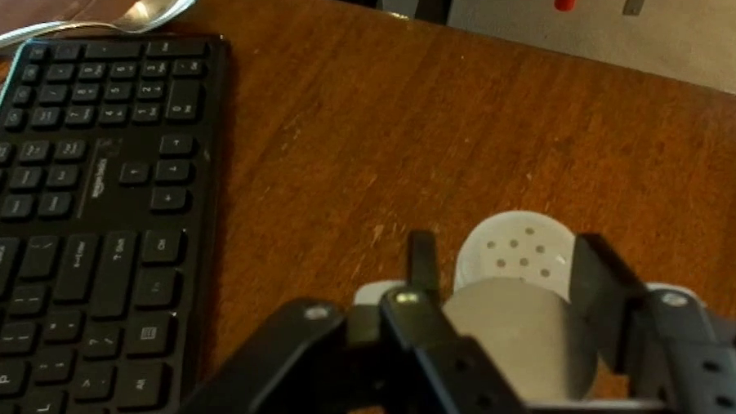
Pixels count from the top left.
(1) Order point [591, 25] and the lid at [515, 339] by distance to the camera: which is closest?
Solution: the lid at [515, 339]
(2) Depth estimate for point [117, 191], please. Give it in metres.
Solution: approximately 0.328 m
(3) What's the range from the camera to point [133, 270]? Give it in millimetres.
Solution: approximately 299 mm
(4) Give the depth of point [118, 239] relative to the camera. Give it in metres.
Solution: approximately 0.307 m
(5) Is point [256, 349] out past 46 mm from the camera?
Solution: yes
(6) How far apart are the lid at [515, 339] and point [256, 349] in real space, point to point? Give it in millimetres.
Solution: approximately 74 mm
